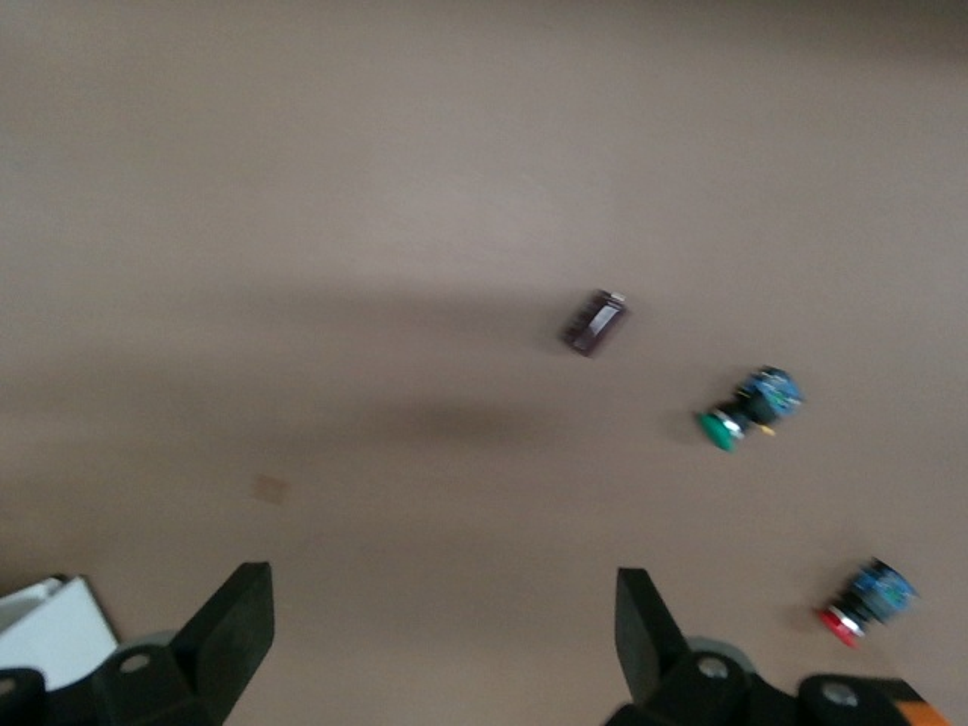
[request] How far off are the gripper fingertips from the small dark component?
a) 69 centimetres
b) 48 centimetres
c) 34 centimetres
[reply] c
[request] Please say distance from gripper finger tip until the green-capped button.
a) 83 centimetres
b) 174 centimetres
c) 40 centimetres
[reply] c
